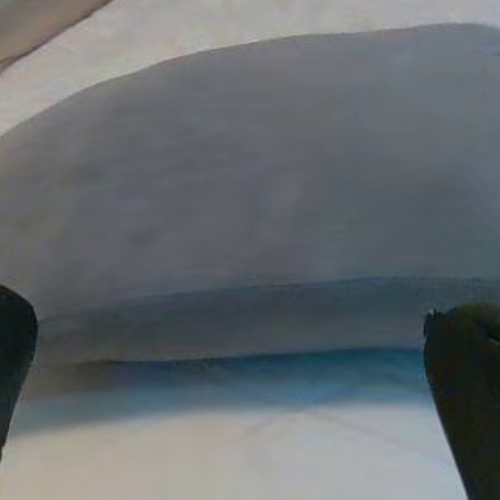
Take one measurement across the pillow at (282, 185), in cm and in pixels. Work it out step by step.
Physical size: about 16.7 cm
Opposite edges: (277, 40), (288, 351)
Apparent size = sqrt((288 - 277)^2 + (351 - 40)^2) = 311 px
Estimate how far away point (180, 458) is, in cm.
32.5
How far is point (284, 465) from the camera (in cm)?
30.8
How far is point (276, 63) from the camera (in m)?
0.319
